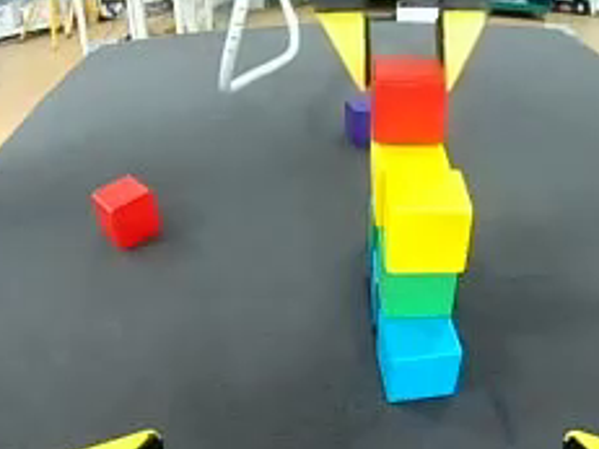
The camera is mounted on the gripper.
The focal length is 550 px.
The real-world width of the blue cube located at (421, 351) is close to 3.3 cm.
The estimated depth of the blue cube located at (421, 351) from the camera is 21.9 cm.
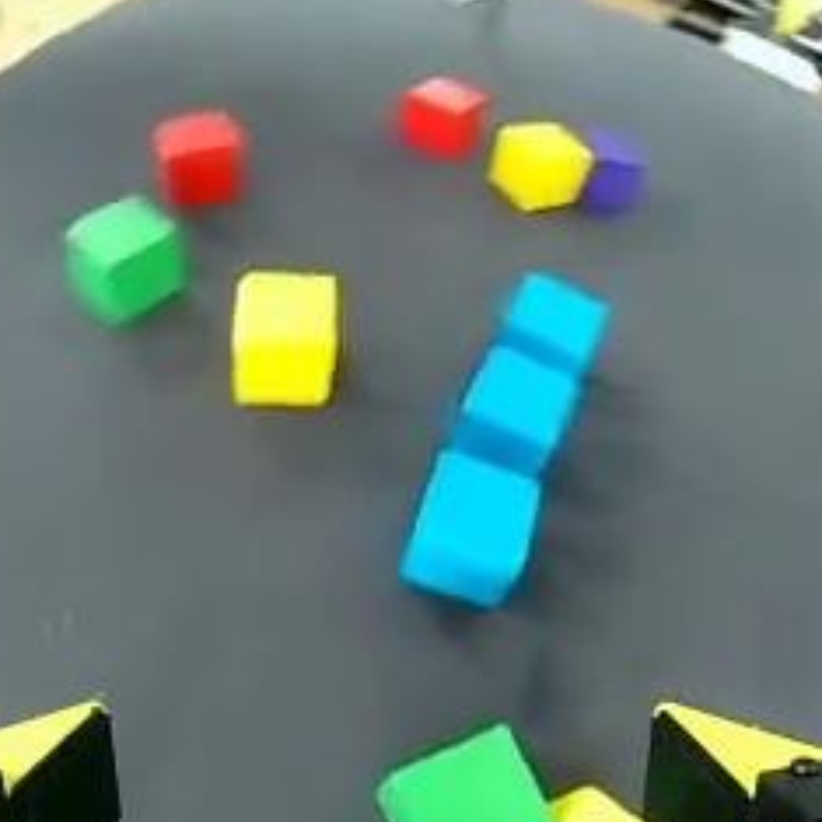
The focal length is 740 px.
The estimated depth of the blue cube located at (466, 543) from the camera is 19.4 cm.
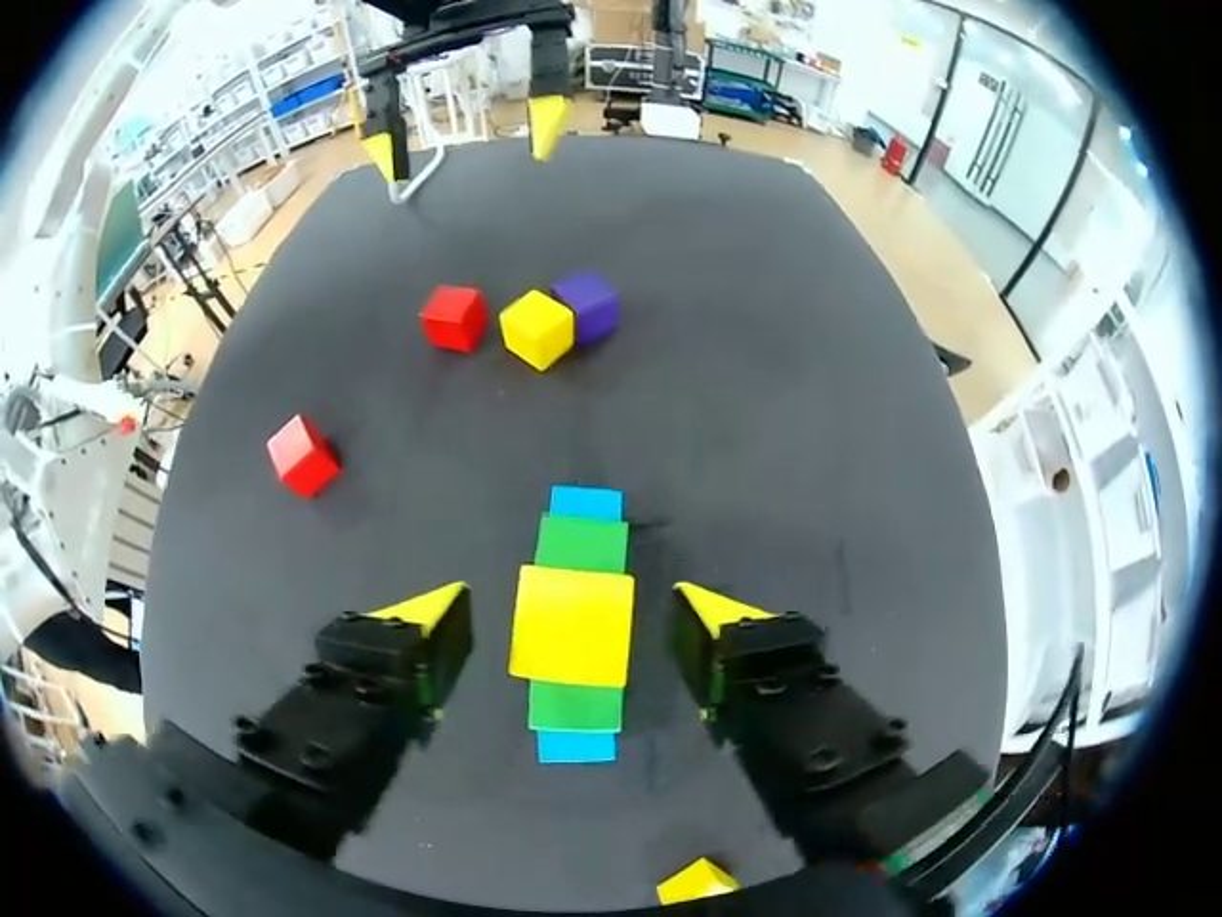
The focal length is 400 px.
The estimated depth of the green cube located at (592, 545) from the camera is 13.5 cm.
